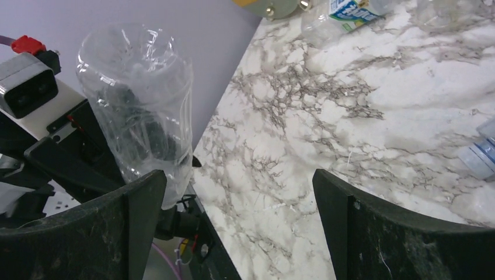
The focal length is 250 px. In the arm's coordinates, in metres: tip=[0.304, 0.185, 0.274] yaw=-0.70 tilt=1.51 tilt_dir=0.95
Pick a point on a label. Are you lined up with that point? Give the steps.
Label: pixel (351, 13)
Going straight down, the gripper lands at: (414, 238)
Error right in the picture ≈ 0.046 m (as if seen from straight overhead; perspective puts the point's pixel left of the landing spot)
Error up in the picture ≈ 0.359 m
Picture right, in the arm's axes = (cos(yaw), sin(yaw)) = (cos(-0.70), sin(-0.70)) = (0.765, -0.644)
Picture up, in the arm's axes = (-sin(yaw), cos(yaw)) = (0.644, 0.765)
Move = error right * picture right + error up * picture up = 0.046 * (0.765, -0.644) + 0.359 * (0.644, 0.765) = (0.266, 0.245) m
Goal = tip + move = (0.304, 0.185) + (0.266, 0.245) = (0.570, 0.430) m
Length of the move = sqrt(0.266^2 + 0.245^2) = 0.362 m
Lined up (within 0.02 m)? 0.362 >= 0.02, so no
